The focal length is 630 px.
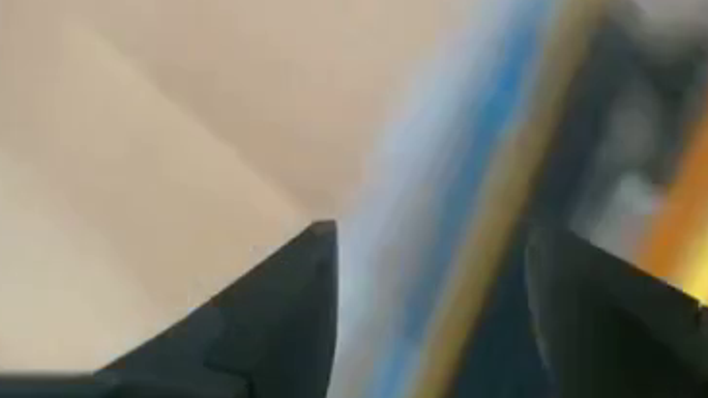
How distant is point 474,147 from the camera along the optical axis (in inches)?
6.93

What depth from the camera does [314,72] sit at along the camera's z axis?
183 mm

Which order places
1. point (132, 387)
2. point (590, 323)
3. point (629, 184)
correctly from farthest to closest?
point (629, 184)
point (590, 323)
point (132, 387)

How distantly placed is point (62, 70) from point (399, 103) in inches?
4.14

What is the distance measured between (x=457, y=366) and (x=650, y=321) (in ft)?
0.363

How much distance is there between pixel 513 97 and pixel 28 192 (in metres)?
0.149

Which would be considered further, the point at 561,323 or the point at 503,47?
the point at 503,47

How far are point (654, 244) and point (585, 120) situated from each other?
39 millimetres

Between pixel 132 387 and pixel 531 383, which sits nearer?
pixel 132 387

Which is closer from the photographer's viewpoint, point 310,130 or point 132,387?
point 132,387

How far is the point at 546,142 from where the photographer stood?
0.173 meters

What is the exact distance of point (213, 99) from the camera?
7.36 inches

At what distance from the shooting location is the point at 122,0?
192 millimetres

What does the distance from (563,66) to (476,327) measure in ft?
0.253

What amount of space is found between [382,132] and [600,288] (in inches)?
4.25

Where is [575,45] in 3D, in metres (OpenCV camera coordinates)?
(0.063, -0.043, 0.173)

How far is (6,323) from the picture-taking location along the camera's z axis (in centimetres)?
19.6

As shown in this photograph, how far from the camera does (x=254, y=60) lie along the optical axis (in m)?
0.185

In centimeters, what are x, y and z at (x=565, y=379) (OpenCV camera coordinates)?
(3.0, 2.6, 9.0)

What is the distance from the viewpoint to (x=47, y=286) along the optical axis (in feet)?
0.639

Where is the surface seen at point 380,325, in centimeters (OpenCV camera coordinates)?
(0.8, 3.6, 18.0)

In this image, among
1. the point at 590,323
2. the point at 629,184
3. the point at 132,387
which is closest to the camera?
the point at 132,387

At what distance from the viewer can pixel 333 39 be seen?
0.182 m
